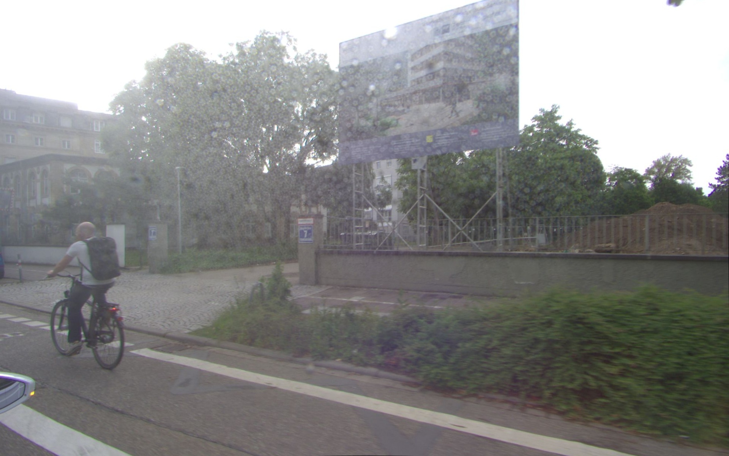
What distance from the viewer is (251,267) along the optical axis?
16391mm

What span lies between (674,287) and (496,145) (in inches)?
174

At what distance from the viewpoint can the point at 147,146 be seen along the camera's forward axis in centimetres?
2536

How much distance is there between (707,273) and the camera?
6.63 meters

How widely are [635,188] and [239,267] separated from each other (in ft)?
256

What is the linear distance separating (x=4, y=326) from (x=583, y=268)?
10937 millimetres

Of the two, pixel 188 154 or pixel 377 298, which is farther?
pixel 188 154

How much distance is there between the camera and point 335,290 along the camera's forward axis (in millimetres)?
9785

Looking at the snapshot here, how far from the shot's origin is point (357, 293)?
9.33 m

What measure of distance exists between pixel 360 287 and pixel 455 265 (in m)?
2.70

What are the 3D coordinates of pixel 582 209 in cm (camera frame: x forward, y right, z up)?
(5999, 3494, 384)

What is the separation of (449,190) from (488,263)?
98.9ft

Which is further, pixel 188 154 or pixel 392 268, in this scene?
pixel 188 154

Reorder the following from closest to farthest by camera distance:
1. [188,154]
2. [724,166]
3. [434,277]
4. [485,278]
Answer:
[485,278] < [434,277] < [188,154] < [724,166]

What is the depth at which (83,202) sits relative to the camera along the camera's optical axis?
32.3 m

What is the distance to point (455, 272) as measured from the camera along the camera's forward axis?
8.83 meters

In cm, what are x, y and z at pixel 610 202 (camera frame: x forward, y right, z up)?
(6915, 4560, 577)

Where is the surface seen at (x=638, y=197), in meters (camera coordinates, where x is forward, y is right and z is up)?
(67.51, 49.49, 6.62)

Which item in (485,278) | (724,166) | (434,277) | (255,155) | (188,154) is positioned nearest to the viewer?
(485,278)

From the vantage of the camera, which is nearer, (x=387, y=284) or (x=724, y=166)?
(x=387, y=284)

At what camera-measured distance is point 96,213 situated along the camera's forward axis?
26.2m

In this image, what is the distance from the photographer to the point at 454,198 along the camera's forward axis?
37907 millimetres

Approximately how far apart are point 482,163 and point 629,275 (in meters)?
38.4
